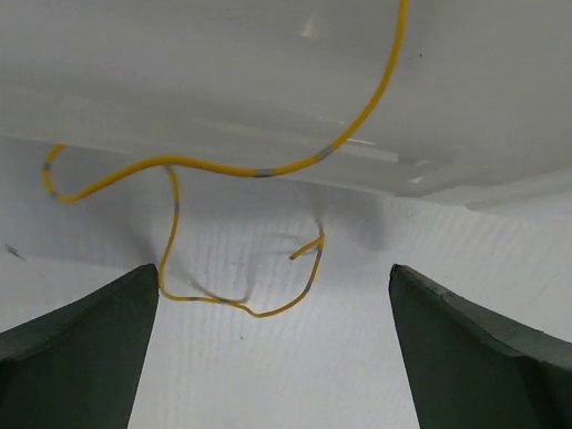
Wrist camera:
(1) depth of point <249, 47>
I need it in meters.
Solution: 0.115 m
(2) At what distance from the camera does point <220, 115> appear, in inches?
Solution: 4.9 in
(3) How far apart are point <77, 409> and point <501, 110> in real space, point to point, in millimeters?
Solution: 139 mm
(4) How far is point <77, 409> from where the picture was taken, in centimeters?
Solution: 8.9 cm
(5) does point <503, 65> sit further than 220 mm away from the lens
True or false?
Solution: false
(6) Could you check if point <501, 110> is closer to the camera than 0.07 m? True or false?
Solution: false
